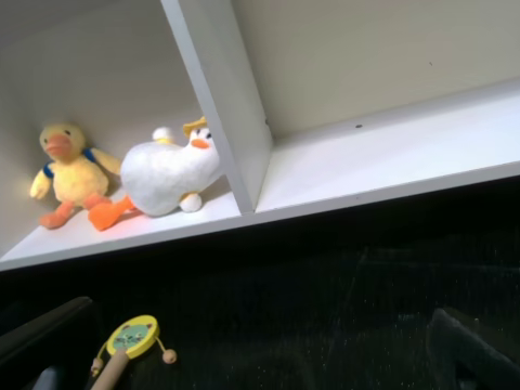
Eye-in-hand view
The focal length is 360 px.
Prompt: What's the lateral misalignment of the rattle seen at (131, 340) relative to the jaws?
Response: left by 13.0 cm

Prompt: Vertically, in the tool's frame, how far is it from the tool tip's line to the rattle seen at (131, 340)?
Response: down by 19.9 cm

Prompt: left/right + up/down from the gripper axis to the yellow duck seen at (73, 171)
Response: left by 25.2 cm and down by 10.8 cm

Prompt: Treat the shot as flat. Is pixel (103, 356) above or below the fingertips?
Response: below

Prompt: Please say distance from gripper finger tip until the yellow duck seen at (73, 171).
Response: roughly 42.9 cm

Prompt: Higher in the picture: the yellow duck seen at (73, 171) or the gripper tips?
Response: the yellow duck seen at (73, 171)

